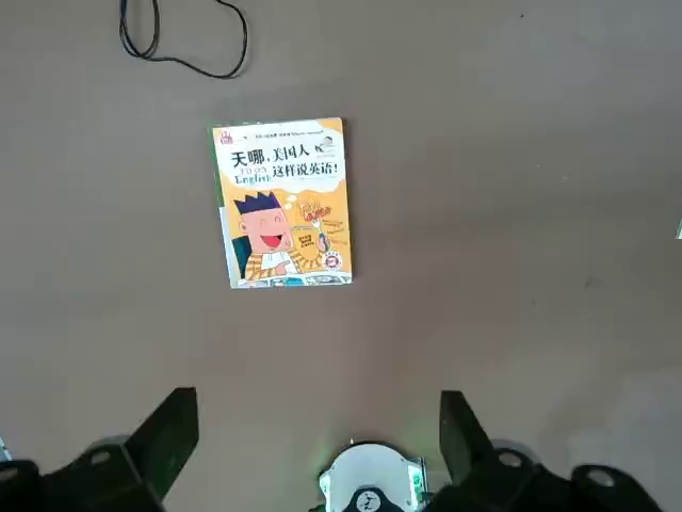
Prompt: What's the distance from my viewpoint to the spot at (x=442, y=153)? Reply in plain English.
Response: The range from the camera to the spot at (x=442, y=153) is 585 mm.

Prompt: How far into the scene is the spot at (x=304, y=436), counting from the camera? Reply in plain English.
Response: The camera sees the spot at (x=304, y=436) at a depth of 756 mm.

Prompt: What's the camera depth reading for the spot at (x=426, y=223)? Reply in plain English.
Response: In camera coordinates, the spot at (x=426, y=223) has a depth of 619 mm.

Prompt: Order the spot at (x=620, y=73) and the spot at (x=114, y=305) by distance to the camera: which is closest? Reply in plain English.
Response: Comparing how far the spot at (x=620, y=73) and the spot at (x=114, y=305) are from the camera, the nearer is the spot at (x=620, y=73).

Prompt: Let me know the depth of the spot at (x=609, y=174). Reply in plain English.
Response: The depth of the spot at (x=609, y=174) is 590 mm.

